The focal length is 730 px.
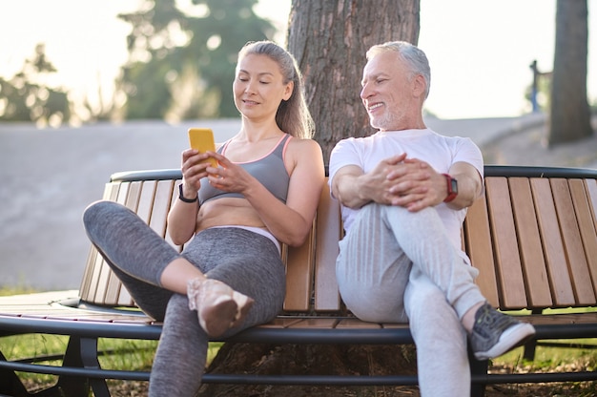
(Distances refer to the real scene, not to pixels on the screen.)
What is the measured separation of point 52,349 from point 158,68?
3224 cm

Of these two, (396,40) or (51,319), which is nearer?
(51,319)

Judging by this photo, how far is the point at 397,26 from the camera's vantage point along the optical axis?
3.88 metres

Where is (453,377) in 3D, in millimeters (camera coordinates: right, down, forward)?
(469, 541, 2217)

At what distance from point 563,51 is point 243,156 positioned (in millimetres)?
11184

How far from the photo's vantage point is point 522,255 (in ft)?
10.4

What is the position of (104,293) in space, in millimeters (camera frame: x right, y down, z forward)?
(-917, 448, 3463)

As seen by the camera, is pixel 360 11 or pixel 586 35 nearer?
pixel 360 11

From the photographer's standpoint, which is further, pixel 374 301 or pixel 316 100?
pixel 316 100

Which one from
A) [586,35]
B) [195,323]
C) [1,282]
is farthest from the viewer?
[586,35]

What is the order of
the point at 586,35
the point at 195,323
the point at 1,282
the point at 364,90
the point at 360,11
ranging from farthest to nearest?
1. the point at 586,35
2. the point at 1,282
3. the point at 360,11
4. the point at 364,90
5. the point at 195,323

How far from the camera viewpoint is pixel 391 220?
2586mm

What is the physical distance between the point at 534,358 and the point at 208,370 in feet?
7.25

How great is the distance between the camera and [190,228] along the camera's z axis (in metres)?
3.14

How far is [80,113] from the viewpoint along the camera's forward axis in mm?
23047

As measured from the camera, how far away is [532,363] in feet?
15.1

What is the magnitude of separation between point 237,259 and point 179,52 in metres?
35.5

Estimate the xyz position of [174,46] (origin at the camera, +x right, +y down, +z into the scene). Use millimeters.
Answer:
(-6294, -7753, 37344)

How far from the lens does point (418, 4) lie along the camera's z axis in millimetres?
3982

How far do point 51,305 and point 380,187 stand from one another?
1.80 m

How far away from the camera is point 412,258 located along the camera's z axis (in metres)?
2.51

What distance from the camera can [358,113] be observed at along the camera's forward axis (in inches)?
152

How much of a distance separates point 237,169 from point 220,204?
13.4 inches
